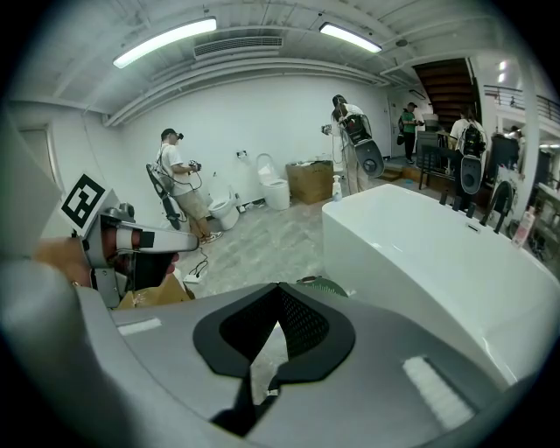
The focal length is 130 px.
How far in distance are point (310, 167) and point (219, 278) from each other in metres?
1.88

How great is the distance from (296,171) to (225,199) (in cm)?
128.1

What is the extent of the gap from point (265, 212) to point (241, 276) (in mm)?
1321

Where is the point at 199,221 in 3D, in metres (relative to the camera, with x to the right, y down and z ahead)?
(-1.094, 0.024, 1.623)

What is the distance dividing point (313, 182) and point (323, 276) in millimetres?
1484

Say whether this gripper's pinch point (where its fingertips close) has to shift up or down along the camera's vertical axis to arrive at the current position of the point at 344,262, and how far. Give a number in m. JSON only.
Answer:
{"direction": "down", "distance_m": 0.185}

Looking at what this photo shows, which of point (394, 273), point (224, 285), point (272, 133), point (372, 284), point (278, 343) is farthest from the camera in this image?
point (272, 133)

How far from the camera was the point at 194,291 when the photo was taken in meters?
1.04

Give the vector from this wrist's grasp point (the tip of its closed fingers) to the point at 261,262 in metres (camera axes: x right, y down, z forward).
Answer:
(-0.189, 0.363, 1.158)

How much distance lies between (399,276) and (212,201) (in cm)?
239.3

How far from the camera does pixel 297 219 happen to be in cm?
185.4

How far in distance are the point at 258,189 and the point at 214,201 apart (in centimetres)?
89.3

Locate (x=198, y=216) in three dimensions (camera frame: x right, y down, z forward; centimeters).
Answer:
(-108.7, -4.6, 157.3)

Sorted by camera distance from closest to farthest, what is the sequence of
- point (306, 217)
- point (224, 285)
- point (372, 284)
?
point (372, 284) < point (224, 285) < point (306, 217)

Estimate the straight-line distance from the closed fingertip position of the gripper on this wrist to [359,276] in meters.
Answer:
0.65

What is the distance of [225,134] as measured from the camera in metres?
2.00

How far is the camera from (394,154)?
3178mm

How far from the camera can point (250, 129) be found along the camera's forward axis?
208.6 centimetres

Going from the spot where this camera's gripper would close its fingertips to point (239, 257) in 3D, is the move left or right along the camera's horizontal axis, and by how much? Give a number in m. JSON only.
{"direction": "left", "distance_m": 0.448}

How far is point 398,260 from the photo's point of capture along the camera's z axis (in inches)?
13.78

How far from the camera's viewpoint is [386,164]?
2.71 metres

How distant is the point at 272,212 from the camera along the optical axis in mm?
2236

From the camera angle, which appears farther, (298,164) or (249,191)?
(249,191)

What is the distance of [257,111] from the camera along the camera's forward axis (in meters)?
1.98

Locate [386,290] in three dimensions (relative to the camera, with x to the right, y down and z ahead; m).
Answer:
(0.408, 0.272, 0.397)

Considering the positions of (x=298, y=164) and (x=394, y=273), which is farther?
(x=298, y=164)
